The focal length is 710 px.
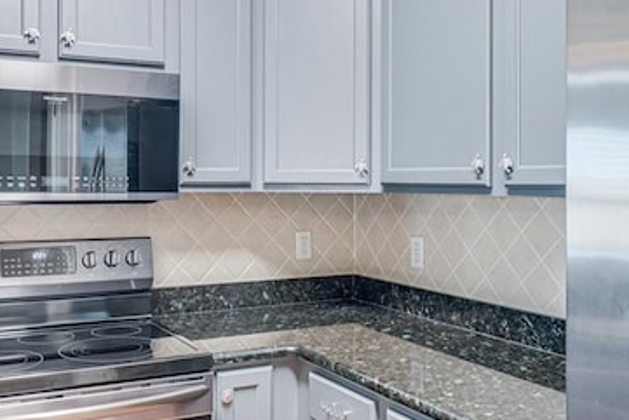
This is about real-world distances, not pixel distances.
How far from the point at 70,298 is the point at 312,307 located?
92cm

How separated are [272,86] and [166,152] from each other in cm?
45

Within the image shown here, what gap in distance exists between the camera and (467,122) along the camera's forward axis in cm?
197

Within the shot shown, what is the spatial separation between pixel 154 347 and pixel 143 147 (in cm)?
61

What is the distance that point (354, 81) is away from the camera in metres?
2.39

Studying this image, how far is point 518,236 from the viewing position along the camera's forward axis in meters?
2.22

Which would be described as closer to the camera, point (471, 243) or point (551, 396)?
point (551, 396)

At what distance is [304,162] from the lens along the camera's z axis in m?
2.42

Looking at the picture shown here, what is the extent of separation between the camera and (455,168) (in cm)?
202

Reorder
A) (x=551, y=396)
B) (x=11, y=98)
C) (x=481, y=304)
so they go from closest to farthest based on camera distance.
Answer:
(x=551, y=396) → (x=11, y=98) → (x=481, y=304)

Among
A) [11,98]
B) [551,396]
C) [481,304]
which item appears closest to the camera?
[551,396]

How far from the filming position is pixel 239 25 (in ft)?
7.84

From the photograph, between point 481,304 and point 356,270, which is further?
point 356,270

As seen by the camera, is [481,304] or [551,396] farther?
[481,304]

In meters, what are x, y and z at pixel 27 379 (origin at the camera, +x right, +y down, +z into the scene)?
(-0.73, 0.43, 1.78)

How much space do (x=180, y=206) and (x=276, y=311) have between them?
535 mm

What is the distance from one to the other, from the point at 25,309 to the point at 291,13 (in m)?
1.33

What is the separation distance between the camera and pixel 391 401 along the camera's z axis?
71.2 inches

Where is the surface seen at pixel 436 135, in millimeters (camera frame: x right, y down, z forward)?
(355, -220, 2093)

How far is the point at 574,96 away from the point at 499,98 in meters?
0.83

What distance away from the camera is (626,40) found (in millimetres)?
974

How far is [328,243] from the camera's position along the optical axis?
2928mm

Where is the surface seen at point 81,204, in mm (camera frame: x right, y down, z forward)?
(-803, -18, 2409)
